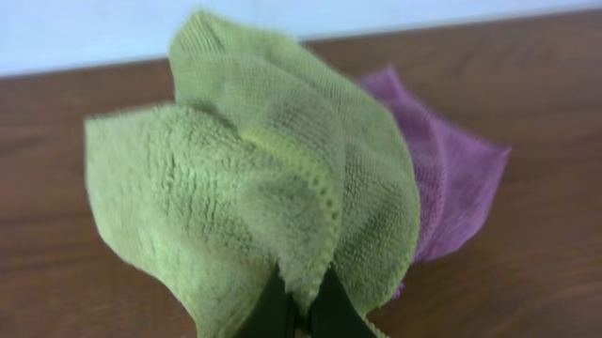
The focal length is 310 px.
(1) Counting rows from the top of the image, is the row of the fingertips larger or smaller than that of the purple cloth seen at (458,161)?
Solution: larger
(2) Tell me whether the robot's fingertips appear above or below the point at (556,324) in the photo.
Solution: above
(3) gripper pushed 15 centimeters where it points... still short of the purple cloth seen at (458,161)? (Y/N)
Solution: N
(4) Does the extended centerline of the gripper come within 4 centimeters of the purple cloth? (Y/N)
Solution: N
